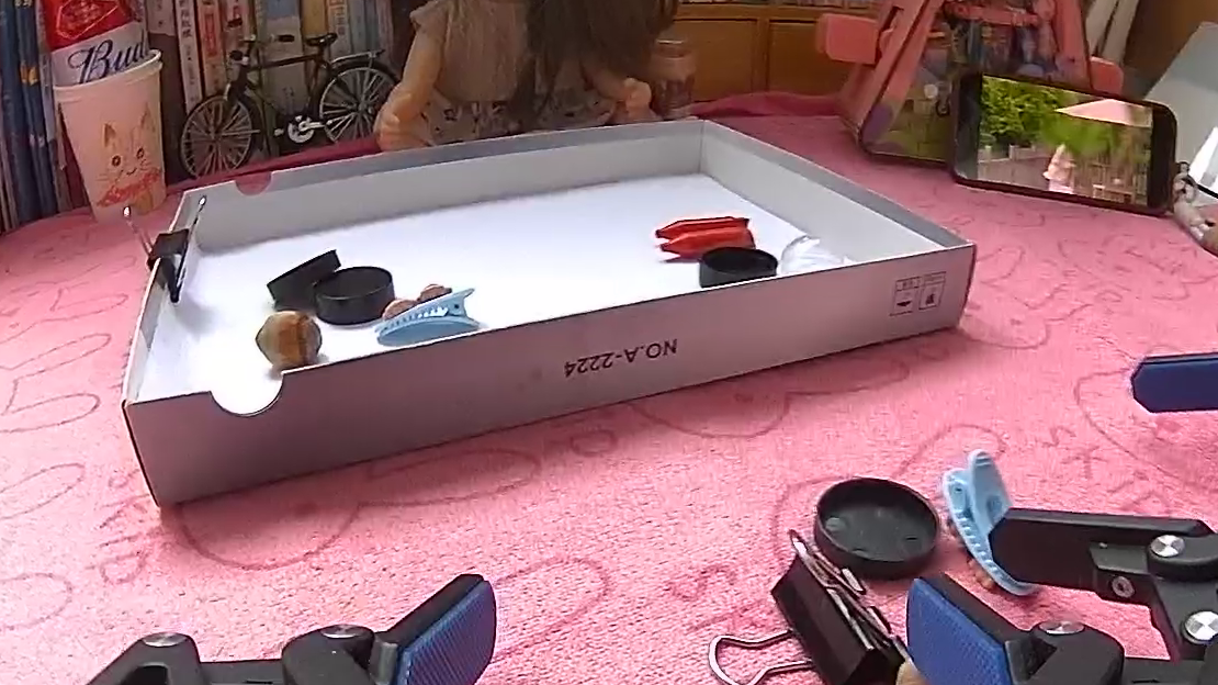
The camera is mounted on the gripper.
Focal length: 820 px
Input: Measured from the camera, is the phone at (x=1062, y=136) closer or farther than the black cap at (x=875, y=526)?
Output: Farther
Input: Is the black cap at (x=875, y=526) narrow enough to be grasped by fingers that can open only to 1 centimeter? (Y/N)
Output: N
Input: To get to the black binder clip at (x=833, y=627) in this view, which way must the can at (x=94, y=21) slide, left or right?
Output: Right
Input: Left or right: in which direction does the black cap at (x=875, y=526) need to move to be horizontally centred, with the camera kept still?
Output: Left
